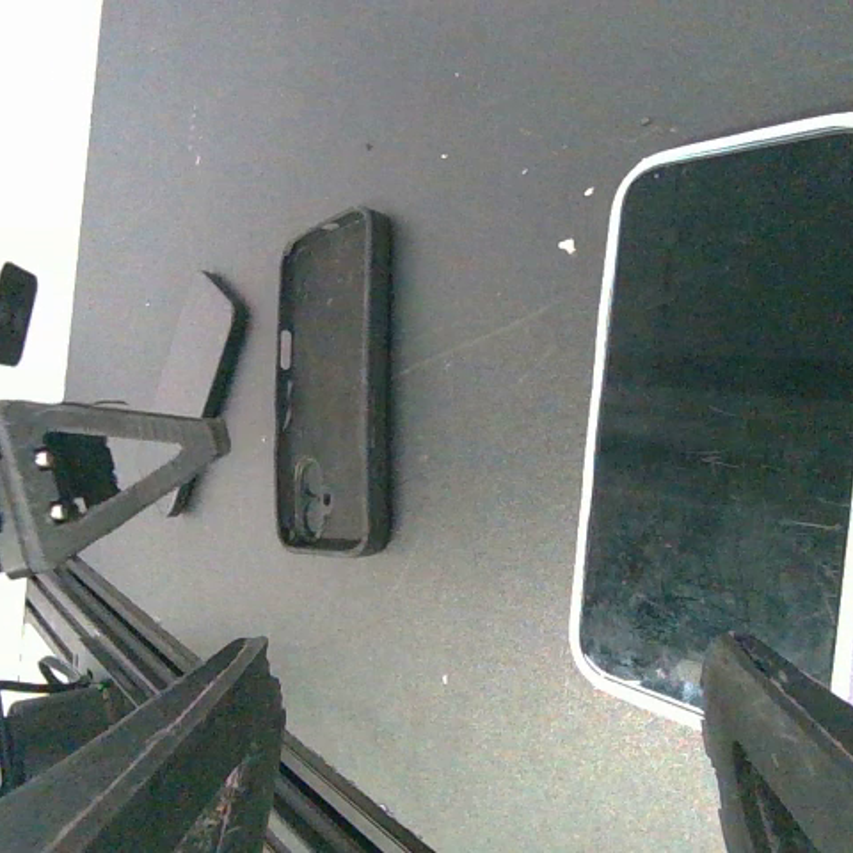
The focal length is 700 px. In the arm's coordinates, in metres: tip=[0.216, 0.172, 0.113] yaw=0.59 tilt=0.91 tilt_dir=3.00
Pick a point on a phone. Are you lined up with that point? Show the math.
Phone: at (754, 271)
Going straight down, the gripper lands at: (774, 599)
Offset right in the image ≈ -0.001 m
Offset up in the image ≈ 0.080 m
Image right, in the arm's axes = (cos(yaw), sin(yaw)) = (cos(0.59), sin(0.59)) = (0.831, 0.556)
Image up, in the arm's axes = (-sin(yaw), cos(yaw)) = (-0.556, 0.831)
Move = offset right × image right + offset up × image up = -0.001 × (0.831, 0.556) + 0.080 × (-0.556, 0.831) = (-0.045, 0.066) m
Target = tip + move = (0.216, 0.172) + (-0.045, 0.066) = (0.171, 0.238) m
Distance to move = √((-0.045)² + 0.066²) = 0.080 m
Lined up (within 0.02 m)? 0.080 ≥ 0.02, so no
